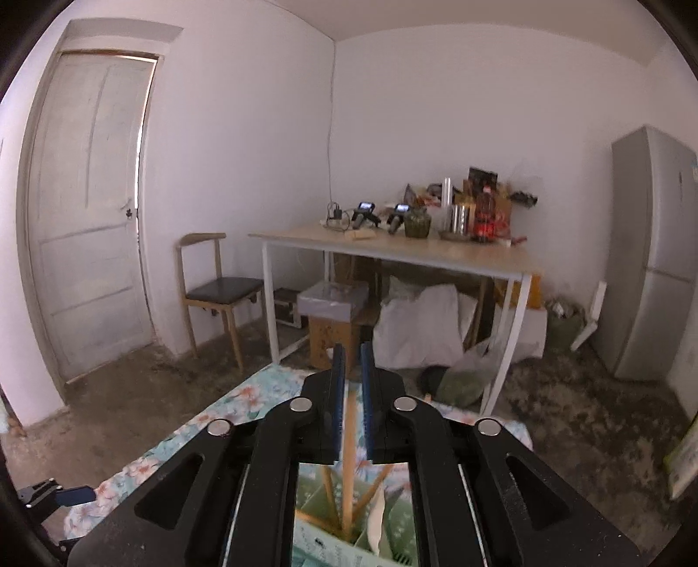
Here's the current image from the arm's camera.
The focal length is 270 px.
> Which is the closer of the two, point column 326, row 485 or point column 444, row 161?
Point column 326, row 485.
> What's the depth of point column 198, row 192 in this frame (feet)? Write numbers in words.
Four feet.
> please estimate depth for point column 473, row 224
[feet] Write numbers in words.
Four feet.
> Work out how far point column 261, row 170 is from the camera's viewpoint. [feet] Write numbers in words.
Six feet.
